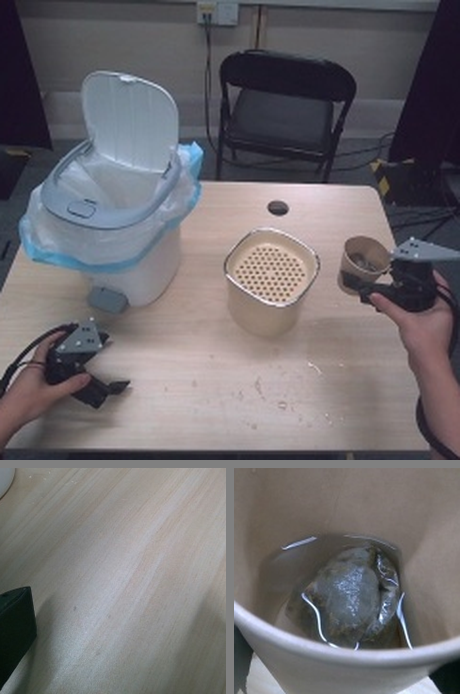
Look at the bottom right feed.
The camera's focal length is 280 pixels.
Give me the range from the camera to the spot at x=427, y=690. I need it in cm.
23.0 centimeters from the camera.
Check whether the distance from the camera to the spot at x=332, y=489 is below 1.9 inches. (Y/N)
N.
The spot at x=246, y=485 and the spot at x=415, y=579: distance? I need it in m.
The distance is about 0.068 meters.
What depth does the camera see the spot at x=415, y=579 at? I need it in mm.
I'd say 109 millimeters.
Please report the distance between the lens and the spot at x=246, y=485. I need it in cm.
I'd say 7.8 centimeters.
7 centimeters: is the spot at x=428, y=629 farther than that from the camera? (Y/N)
Y.
